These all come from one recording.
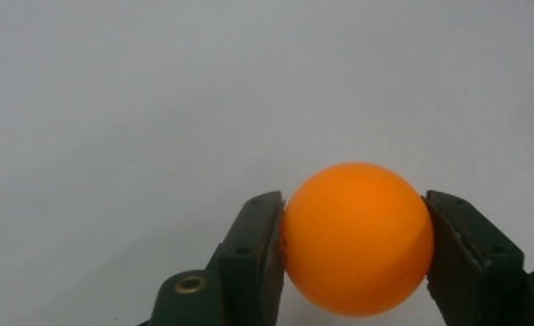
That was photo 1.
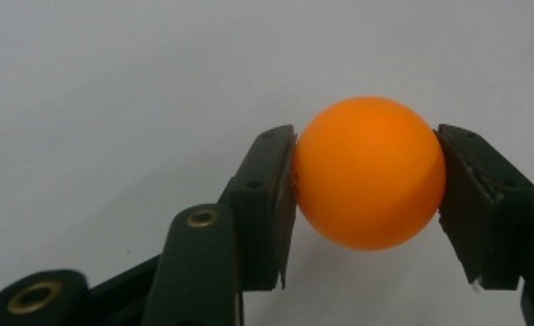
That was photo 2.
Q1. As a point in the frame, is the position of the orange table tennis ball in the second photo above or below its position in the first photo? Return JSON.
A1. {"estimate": "above"}

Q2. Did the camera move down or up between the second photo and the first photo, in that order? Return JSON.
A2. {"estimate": "up"}

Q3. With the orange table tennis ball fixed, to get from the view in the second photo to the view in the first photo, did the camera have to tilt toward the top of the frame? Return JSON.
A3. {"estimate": "yes"}

